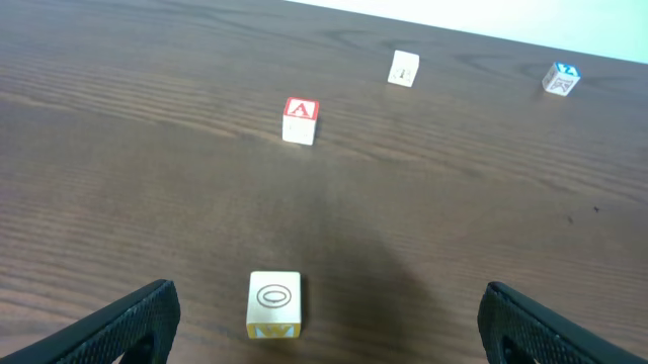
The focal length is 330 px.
Tell me the distance from the viewpoint to the pale block at pixel column 404, row 69. Use a full sentence. The pale block at pixel column 404, row 69 lies at roughly 39.4 cm from the camera.
the depth at the surface at column 392, row 144? Use a full sentence. Relative to the camera, the surface at column 392, row 144 sits at a depth of 33.4 cm.
the depth at the surface at column 478, row 214? Use a full sentence. The surface at column 478, row 214 has a depth from the camera of 28.6 cm.
Do you think the surface at column 588, row 106 or the surface at column 156, row 141 is closer to the camera? Use a full sentence. Looking at the surface at column 588, row 106 and the surface at column 156, row 141, the camera sits closer to the surface at column 156, row 141.
What depth would a depth sensor at the camera report for the surface at column 575, row 100? Use a full sentence. Seen from the camera, the surface at column 575, row 100 lies at a depth of 44.3 cm.
Could you estimate how far the surface at column 30, row 342 is from the camera? Use a full sentence. Measured from the camera, the surface at column 30, row 342 is 18.3 cm away.
The surface at column 392, row 144 is how far from the pale block at pixel column 404, row 69? Use a full sentence. Taking depth into account, the pale block at pixel column 404, row 69 and the surface at column 392, row 144 are 11.7 cm apart.
the depth at the surface at column 481, row 252? Use a full sentence. The depth of the surface at column 481, row 252 is 26.1 cm.
